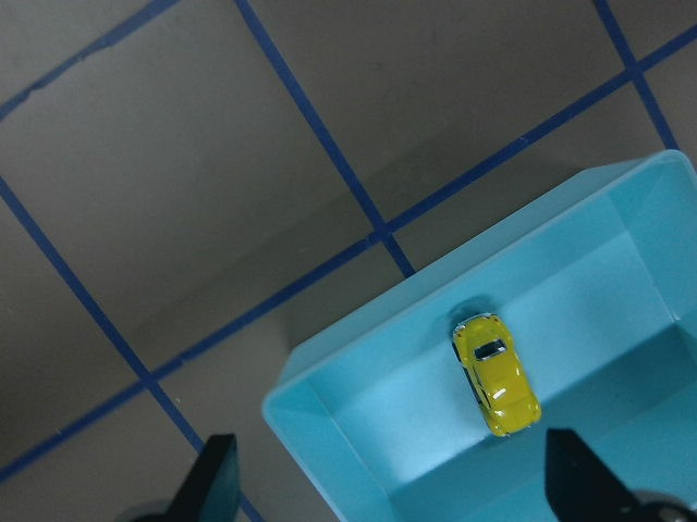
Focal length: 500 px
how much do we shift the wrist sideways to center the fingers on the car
right: 9.4 centimetres
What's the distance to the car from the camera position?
roughly 40.9 centimetres
